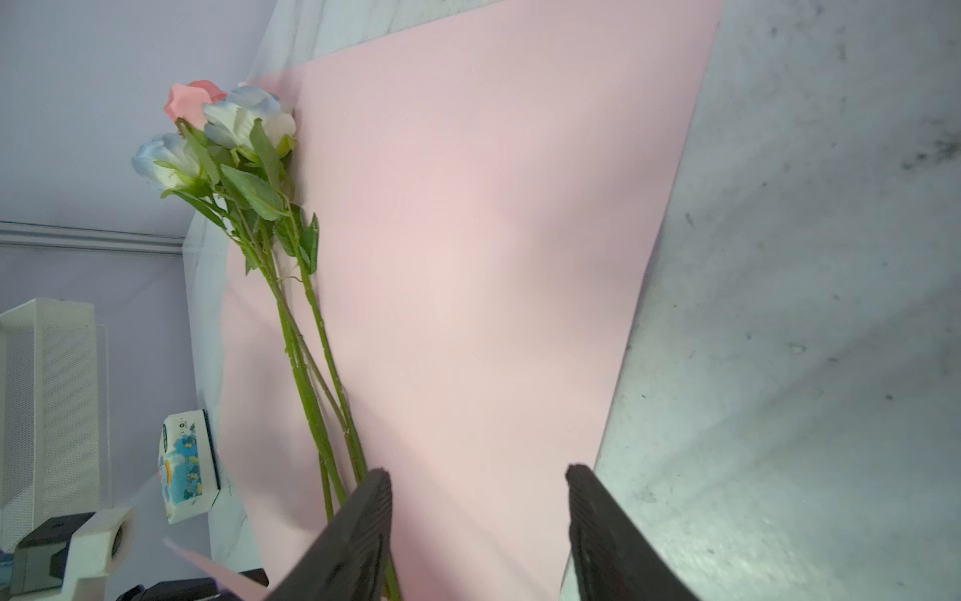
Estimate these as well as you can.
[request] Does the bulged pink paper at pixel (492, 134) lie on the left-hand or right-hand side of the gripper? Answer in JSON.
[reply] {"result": "right"}
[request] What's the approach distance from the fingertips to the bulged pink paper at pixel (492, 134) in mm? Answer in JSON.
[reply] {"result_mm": 135}
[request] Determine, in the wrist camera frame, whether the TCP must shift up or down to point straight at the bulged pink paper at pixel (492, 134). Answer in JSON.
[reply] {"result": "up"}
